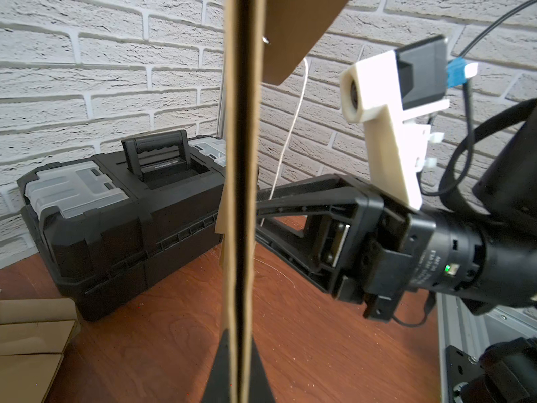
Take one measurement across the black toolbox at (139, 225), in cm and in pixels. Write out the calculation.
Actual size ~ 23.4 cm
Edges: (103, 154), (165, 276)
Size in the image = sqrt((165 - 103)**2 + (276 - 154)**2) = 137 px
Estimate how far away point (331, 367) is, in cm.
37.3
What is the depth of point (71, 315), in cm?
32.4
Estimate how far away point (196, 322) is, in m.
0.389
